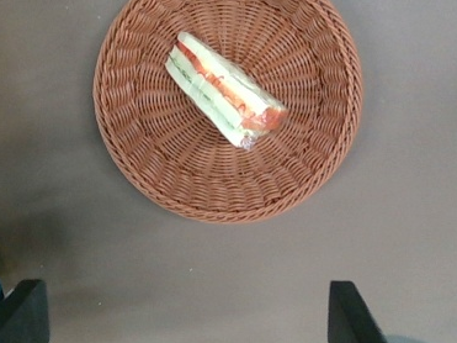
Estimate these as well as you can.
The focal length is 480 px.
Laterally, the sandwich lies away from the gripper tips by 0.4 inches right.
Viewed through the wrist-mounted camera, the sandwich is displaced vertically from the gripper's boresight by 1.8 inches up.
The basket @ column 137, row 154 lies roughly 16.0 inches from the fingertips.
Measured along the approach axis, the fingertips are short of the sandwich by 12.6 inches.
